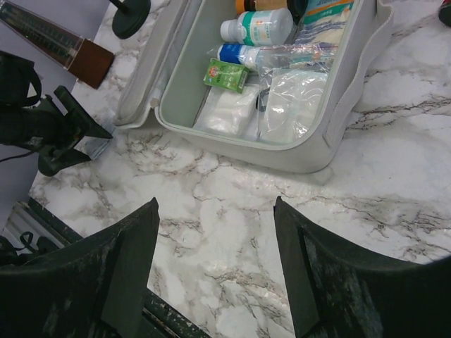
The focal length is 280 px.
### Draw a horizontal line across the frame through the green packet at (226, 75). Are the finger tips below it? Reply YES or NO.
YES

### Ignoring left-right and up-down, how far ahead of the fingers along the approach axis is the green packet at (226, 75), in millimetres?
257 millimetres

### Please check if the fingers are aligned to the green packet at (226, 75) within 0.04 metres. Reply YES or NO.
NO

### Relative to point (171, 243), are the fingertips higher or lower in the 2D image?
higher

